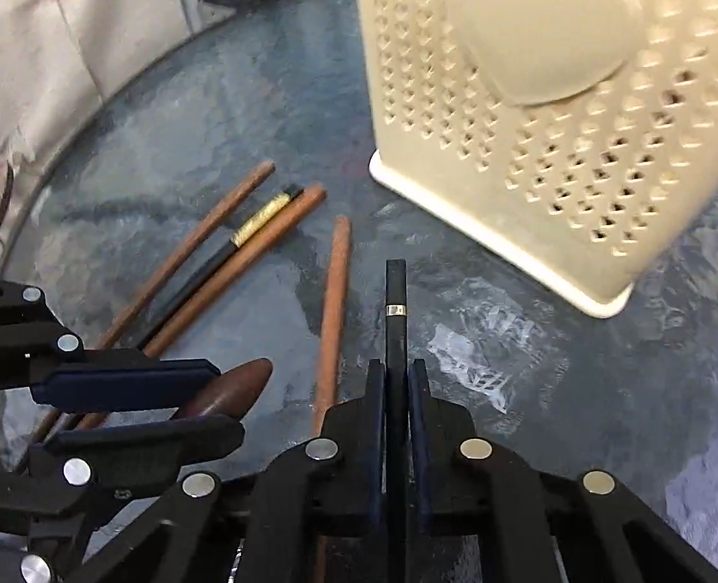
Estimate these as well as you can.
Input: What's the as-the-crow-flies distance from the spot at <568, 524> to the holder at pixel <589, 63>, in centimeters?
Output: about 10.5 cm
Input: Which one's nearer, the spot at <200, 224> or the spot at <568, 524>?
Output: the spot at <568, 524>
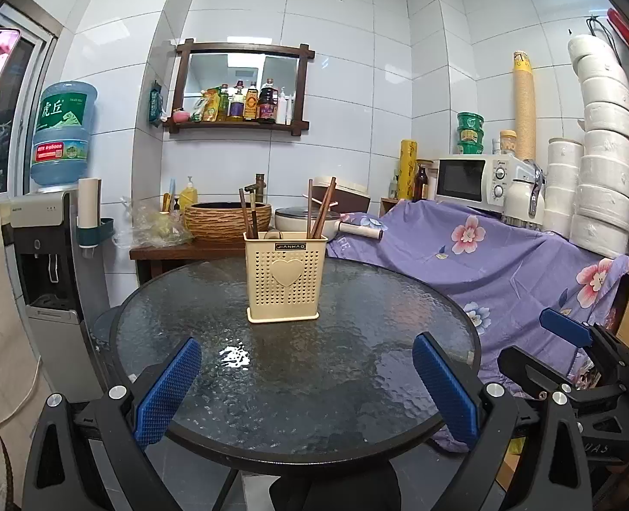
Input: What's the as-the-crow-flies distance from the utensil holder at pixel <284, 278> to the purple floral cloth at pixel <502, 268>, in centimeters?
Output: about 70.8 cm
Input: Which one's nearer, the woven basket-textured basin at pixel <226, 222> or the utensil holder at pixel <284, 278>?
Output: the utensil holder
